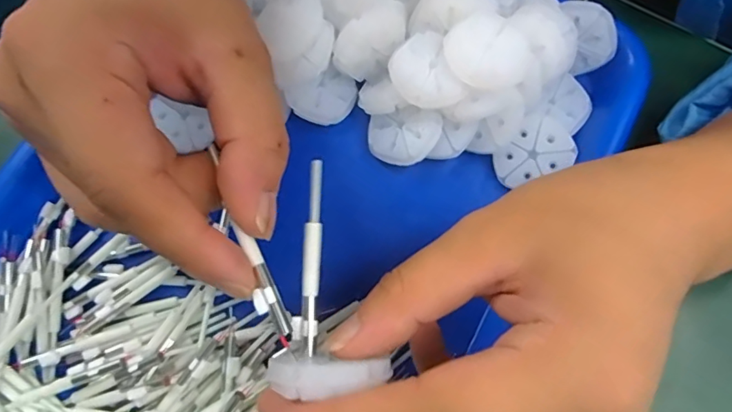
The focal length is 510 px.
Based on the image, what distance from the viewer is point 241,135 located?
0.16 m

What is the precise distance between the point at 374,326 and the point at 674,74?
0.853 feet

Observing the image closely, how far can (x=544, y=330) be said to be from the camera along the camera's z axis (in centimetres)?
13.0

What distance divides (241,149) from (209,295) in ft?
0.34

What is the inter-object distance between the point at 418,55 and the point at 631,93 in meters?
0.11

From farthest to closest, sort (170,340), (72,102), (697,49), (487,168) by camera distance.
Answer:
(697,49)
(487,168)
(170,340)
(72,102)

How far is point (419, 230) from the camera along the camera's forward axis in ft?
0.86

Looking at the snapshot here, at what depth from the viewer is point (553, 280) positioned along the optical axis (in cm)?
13.9

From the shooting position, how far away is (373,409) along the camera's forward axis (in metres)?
0.13

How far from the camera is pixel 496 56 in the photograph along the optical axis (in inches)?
8.88

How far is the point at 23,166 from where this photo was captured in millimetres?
237

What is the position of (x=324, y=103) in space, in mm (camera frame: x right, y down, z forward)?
(-21, -52, 257)

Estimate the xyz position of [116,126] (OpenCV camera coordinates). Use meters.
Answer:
(-0.067, -0.021, 0.134)

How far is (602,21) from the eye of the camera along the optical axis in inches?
9.66

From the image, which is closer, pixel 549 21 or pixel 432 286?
pixel 432 286

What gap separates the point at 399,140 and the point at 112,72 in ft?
0.46

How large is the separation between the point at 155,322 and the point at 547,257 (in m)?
0.18

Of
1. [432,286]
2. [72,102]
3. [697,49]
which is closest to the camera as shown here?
[72,102]

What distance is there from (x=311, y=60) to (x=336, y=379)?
0.15 meters

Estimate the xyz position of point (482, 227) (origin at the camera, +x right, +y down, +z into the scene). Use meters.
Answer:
(0.037, 0.007, 0.159)

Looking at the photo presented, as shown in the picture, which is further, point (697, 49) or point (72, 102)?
point (697, 49)

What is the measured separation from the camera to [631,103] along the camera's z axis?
0.24 meters

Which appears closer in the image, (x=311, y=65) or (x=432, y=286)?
(x=432, y=286)
